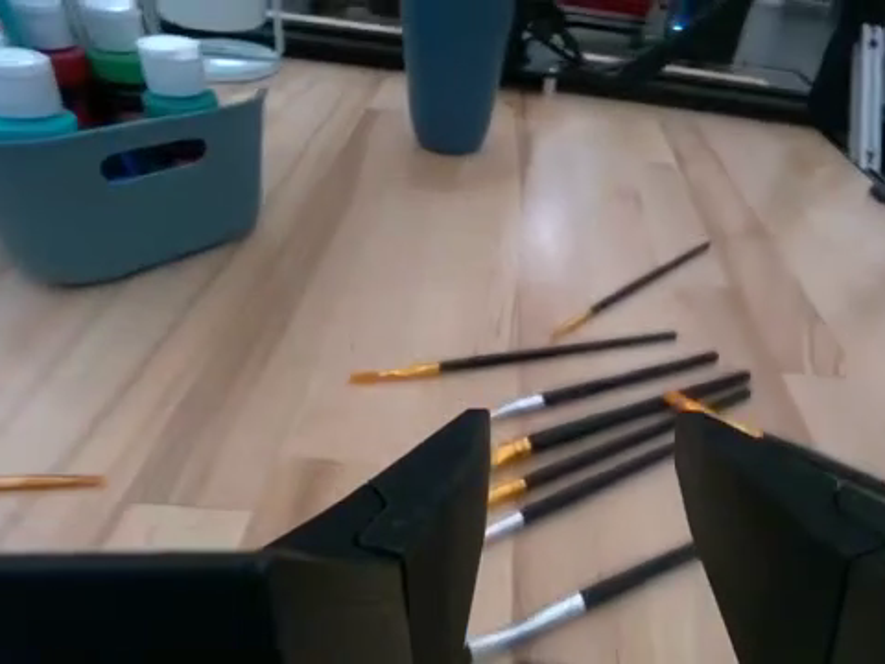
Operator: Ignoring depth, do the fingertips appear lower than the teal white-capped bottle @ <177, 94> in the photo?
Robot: yes
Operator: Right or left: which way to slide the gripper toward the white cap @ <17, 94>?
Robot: left
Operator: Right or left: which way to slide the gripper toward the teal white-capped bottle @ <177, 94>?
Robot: left
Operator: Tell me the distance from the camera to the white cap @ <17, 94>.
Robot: about 0.244 meters
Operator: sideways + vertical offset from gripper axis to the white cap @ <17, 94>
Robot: 0.223 meters to the left, 0.066 meters up
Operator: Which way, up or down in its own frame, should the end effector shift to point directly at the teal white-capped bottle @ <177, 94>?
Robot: up
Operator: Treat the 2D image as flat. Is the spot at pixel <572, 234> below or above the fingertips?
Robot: above
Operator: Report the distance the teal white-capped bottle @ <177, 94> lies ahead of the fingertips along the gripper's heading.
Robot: about 0.215 meters
